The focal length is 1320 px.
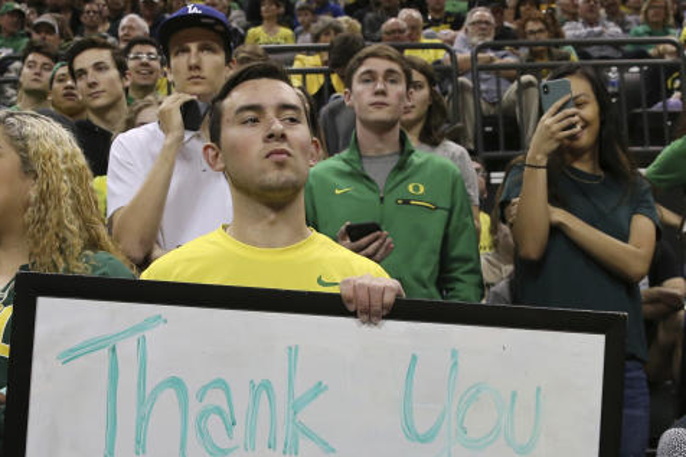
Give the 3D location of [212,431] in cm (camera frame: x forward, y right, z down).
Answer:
(271, -27, 42)

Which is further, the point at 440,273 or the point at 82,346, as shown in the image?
the point at 440,273

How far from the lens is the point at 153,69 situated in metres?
7.22

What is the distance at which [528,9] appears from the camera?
12748mm

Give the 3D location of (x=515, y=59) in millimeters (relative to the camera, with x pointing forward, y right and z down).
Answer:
(11328, 1441, -1410)

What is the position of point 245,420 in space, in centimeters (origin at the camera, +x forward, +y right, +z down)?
(273, -20, 40)

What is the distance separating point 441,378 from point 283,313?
0.37 m

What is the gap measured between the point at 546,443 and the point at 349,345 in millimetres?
475

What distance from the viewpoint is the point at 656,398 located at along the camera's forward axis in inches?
234

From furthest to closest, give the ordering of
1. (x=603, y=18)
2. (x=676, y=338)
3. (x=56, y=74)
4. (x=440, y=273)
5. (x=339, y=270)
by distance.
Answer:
(x=603, y=18), (x=56, y=74), (x=676, y=338), (x=440, y=273), (x=339, y=270)

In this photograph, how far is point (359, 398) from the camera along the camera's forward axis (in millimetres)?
2780

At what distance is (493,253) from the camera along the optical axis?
6.61 meters

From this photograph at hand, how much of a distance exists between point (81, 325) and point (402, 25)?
27.7ft

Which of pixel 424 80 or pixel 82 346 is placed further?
pixel 424 80

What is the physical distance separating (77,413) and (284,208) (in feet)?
2.81

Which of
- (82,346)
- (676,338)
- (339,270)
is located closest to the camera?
(82,346)

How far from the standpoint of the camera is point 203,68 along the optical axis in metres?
5.22

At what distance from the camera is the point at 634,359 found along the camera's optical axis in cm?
488

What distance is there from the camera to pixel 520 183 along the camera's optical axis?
5.16 m

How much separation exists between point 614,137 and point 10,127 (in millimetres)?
2537

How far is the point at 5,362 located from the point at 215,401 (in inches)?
28.4

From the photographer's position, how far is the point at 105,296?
2.69 m

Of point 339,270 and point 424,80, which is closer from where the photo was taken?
point 339,270
